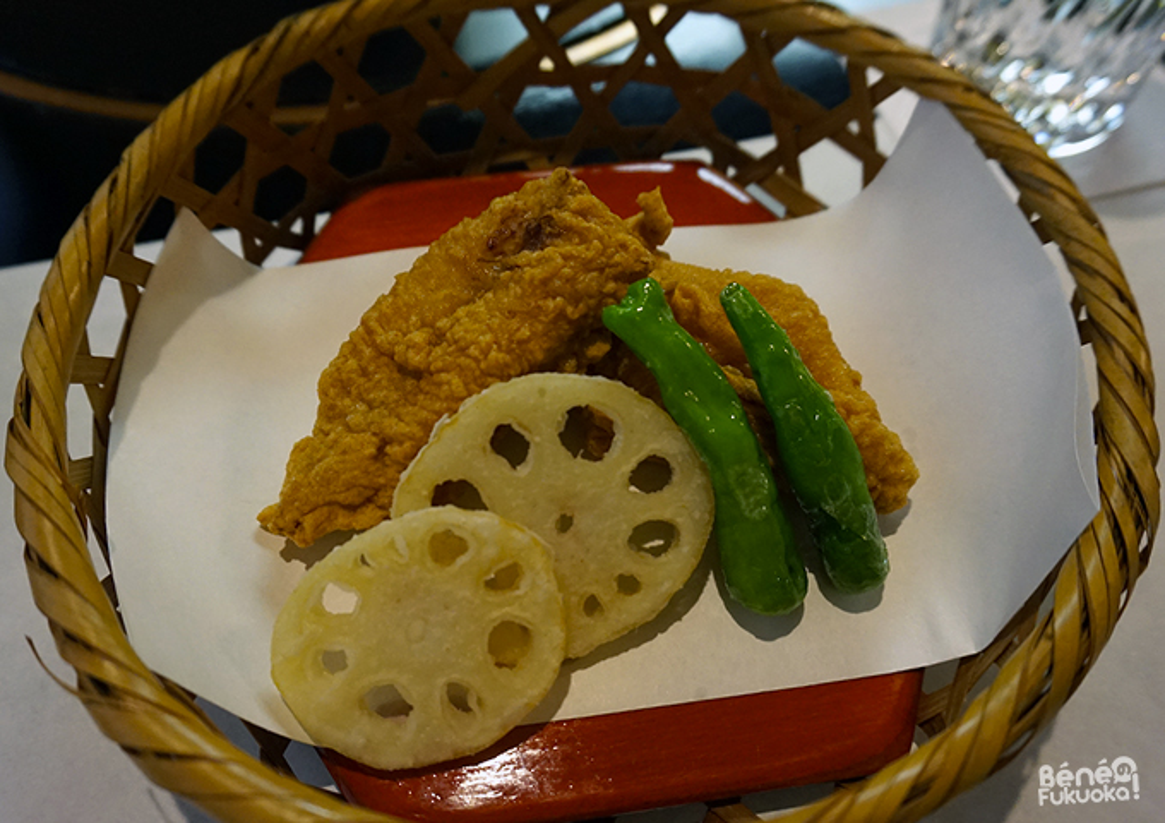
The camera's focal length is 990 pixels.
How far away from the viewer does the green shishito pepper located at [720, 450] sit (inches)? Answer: 7.4in
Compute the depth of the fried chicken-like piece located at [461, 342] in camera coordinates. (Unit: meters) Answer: 0.202m
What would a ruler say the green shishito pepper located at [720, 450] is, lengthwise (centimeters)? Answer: 7.0cm
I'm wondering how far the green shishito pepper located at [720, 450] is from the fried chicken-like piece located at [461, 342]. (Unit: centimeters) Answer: 5.7cm
